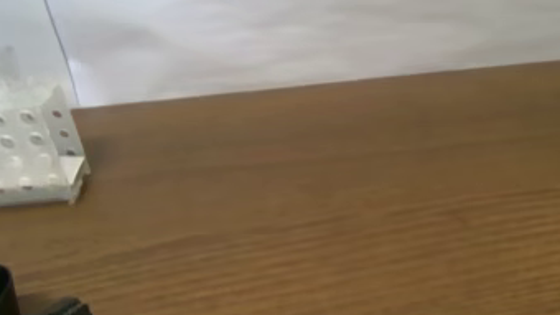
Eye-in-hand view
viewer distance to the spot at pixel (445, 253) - 36.0 centimetres
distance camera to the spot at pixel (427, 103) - 56.3 centimetres
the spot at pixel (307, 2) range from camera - 58.8 centimetres
